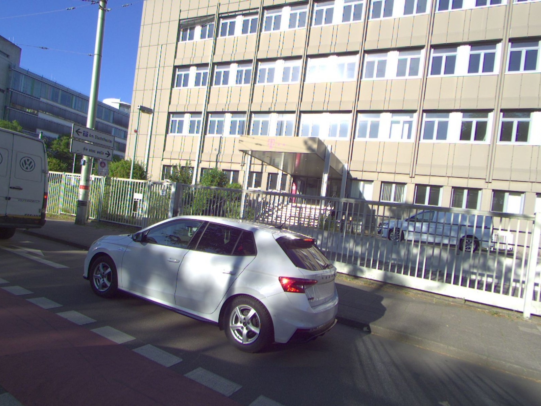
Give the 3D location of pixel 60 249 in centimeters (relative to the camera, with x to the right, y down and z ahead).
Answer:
(-540, 116, 825)

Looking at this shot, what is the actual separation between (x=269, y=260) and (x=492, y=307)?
6.01m

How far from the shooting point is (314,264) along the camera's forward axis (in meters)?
4.04

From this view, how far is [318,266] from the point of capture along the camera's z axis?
13.3ft

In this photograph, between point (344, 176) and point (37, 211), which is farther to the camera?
point (344, 176)

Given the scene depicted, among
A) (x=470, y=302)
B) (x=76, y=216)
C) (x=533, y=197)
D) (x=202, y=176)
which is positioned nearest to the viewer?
(x=470, y=302)

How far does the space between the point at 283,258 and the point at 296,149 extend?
14834 mm

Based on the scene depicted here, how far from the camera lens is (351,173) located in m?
26.8

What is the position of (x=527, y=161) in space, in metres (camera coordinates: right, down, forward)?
(16.80, -2.60, 22.88)

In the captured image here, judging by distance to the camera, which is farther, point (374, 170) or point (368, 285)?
point (374, 170)

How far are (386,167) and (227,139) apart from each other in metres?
14.3

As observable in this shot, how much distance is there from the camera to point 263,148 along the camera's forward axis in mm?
18908

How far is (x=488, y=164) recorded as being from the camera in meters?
23.5

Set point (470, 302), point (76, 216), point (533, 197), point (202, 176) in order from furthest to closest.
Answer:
point (202, 176) > point (533, 197) > point (76, 216) > point (470, 302)

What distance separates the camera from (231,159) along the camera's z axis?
30.9m

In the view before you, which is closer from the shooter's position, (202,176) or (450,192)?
(450,192)

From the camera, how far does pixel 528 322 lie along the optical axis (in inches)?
262

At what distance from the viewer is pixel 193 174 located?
2911cm

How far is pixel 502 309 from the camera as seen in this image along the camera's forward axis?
7146 millimetres

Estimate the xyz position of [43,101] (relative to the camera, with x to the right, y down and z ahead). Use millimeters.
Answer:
(-45137, -19353, 64419)

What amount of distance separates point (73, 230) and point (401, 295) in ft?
34.0

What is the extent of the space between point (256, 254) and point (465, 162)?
24512 mm

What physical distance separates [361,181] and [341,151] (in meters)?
2.90
